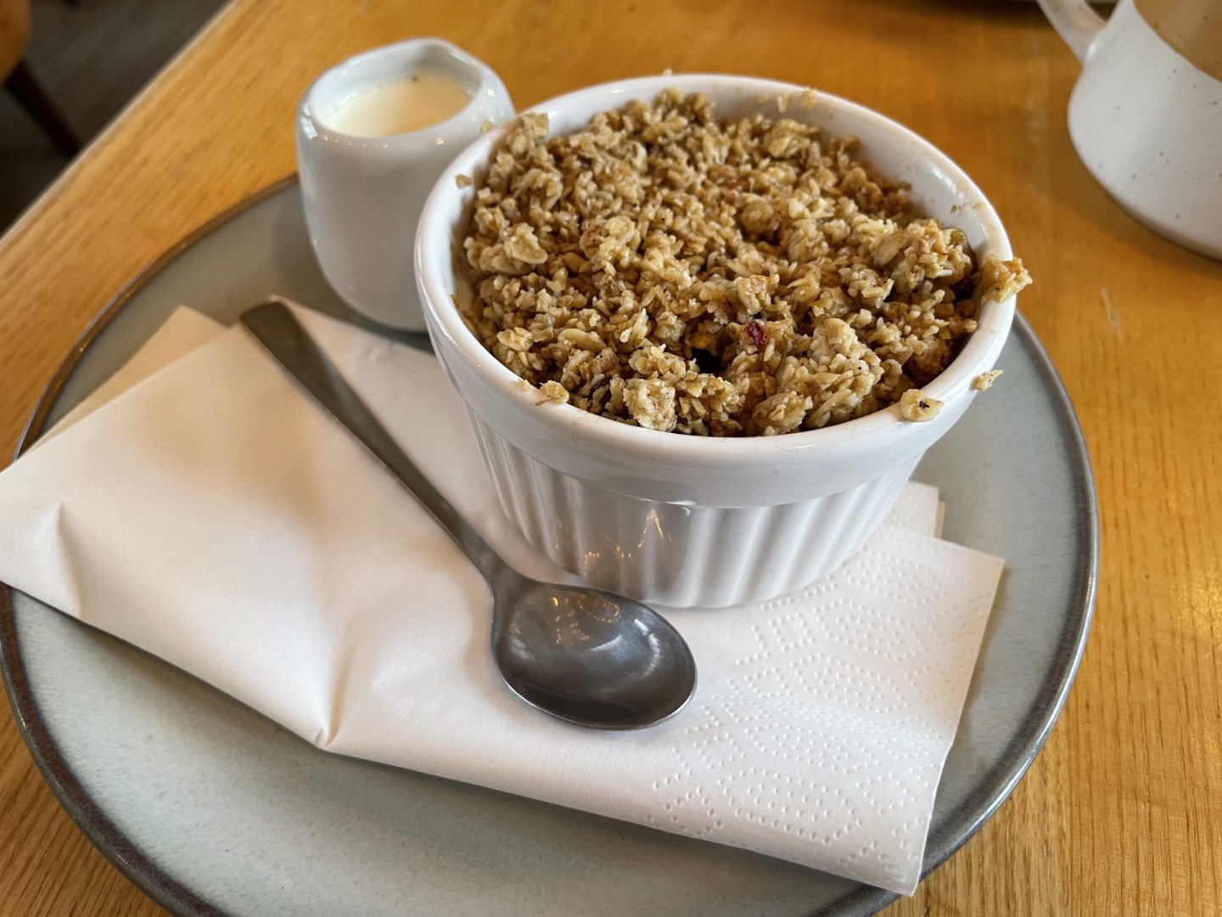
Query: Tell me the distance from the viewpoint to the metal spoon located at x=528, y=614. [m] Just the number.
Result: 0.226
